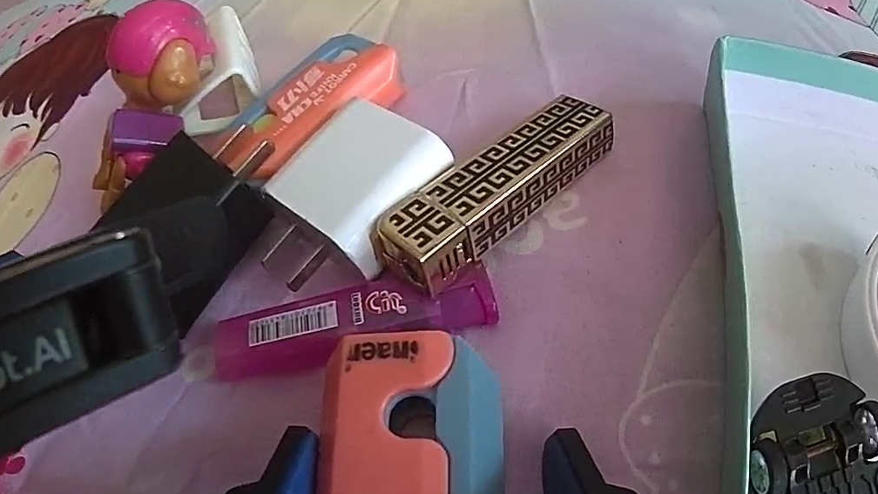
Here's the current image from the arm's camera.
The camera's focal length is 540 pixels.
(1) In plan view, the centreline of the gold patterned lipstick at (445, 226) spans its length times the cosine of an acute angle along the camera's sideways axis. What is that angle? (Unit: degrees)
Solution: 43
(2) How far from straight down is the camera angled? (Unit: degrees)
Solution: 34
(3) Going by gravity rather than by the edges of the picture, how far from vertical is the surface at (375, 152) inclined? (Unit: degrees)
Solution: 84
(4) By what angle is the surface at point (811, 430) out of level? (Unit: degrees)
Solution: 1
